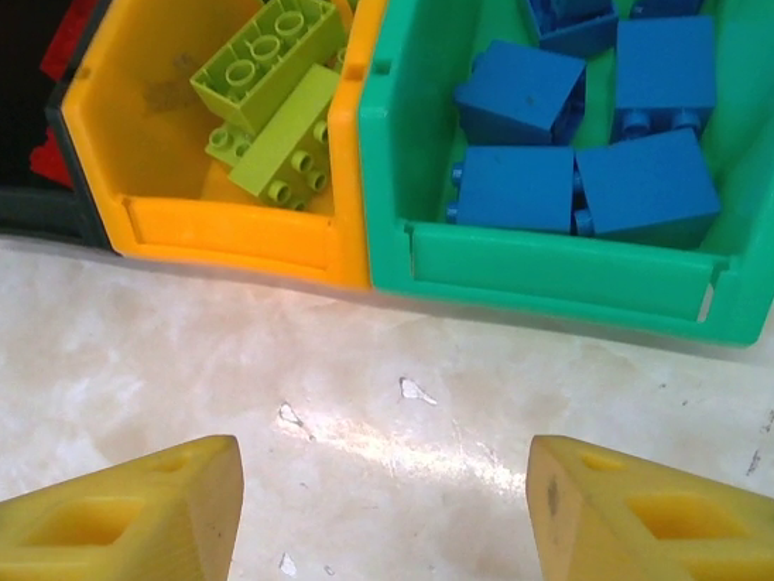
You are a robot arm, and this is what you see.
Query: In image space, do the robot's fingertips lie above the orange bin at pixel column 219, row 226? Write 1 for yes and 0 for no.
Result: 0.
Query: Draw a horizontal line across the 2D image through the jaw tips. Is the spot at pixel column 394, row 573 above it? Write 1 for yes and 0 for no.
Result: 0.
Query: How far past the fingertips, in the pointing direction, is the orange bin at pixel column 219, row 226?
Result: 13.0 cm in the pointing direction.
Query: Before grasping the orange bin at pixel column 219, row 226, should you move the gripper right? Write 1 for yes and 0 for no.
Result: 0
